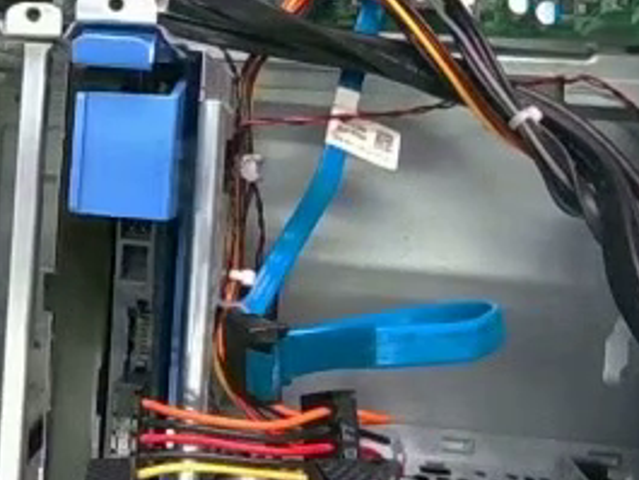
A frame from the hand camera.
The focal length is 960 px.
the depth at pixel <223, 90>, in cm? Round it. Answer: about 24 centimeters
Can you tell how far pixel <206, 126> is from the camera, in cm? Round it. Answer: about 21 centimeters
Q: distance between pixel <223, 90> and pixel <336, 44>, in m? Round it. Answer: about 0.05 meters
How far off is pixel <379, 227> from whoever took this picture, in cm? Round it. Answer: about 36 centimeters
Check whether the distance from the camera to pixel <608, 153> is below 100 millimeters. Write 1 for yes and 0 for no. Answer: 0
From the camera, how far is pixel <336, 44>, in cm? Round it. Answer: about 28 centimeters
